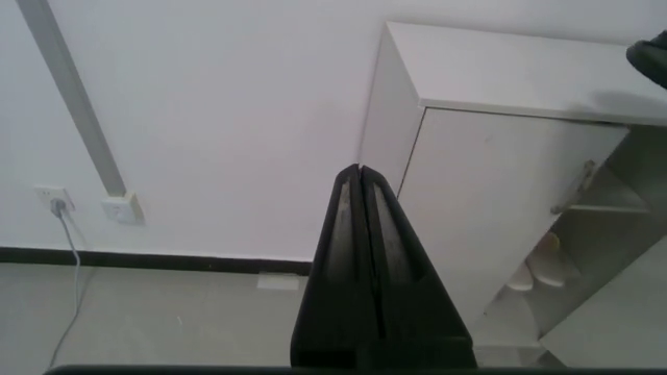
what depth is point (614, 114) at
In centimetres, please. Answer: 35.2 centimetres
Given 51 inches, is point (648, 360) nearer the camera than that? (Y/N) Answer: Y
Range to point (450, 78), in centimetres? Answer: 37.2 centimetres
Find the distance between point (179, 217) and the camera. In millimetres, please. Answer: 833 millimetres
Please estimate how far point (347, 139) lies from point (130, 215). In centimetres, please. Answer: 54.0 centimetres
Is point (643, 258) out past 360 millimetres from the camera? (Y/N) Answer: Y
